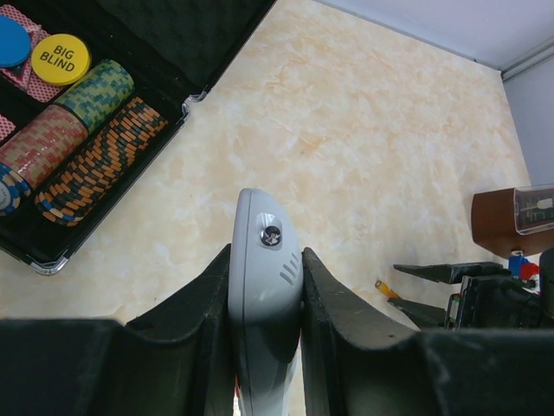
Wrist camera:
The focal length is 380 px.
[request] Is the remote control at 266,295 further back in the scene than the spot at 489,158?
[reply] no
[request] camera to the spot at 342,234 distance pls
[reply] ~485 mm
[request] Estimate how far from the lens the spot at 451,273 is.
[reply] ~417 mm
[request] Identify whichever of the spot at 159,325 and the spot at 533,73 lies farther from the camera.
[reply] the spot at 533,73
